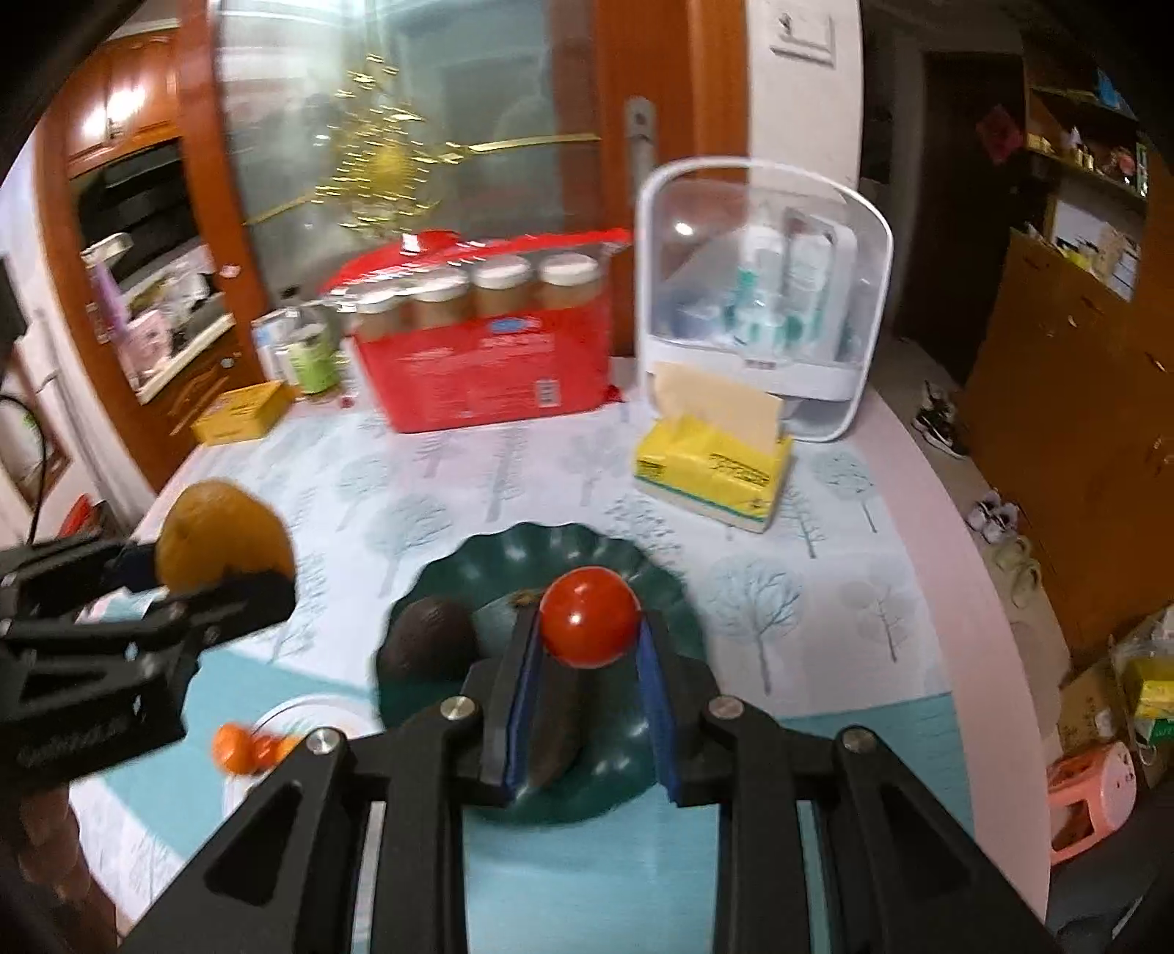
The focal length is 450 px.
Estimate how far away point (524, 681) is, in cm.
8.8
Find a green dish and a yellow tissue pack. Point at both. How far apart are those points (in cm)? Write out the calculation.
Green dish: pixel (486, 568), depth ≈ 36.1 cm
Yellow tissue pack: pixel (690, 465), depth ≈ 38.3 cm
Difference across the image ≈ 19.4 cm
Depth difference = 38.3 - 36.1 = 2.2 cm
Total distance = √(difference across the image² + depth difference²) = √(19.4² + 2.2²) = 19.5 cm
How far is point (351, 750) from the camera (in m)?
0.065
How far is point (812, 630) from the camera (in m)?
0.315
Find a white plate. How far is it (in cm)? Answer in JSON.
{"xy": [303, 713], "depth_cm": 28.0}
